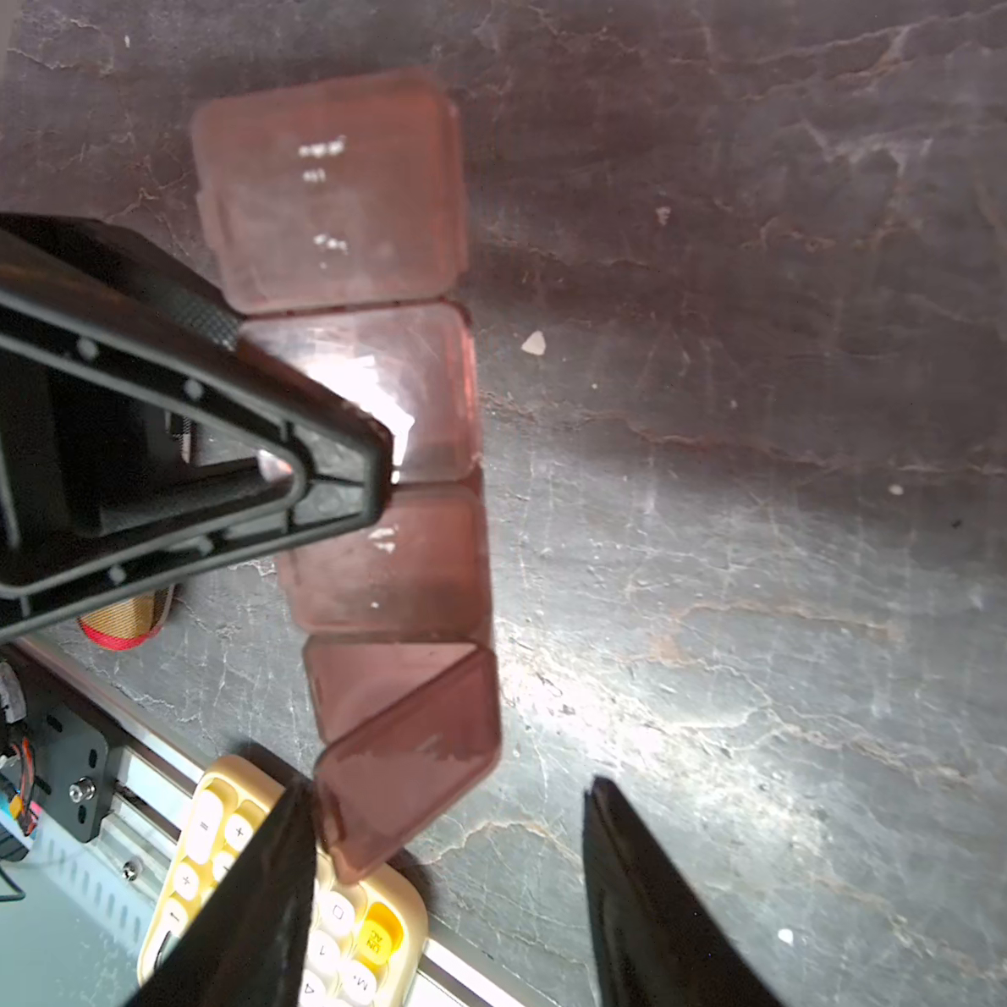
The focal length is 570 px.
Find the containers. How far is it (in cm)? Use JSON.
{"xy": [336, 193], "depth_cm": 8.6}
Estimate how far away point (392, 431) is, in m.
0.10
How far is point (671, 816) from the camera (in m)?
0.21
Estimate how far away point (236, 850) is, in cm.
26.2
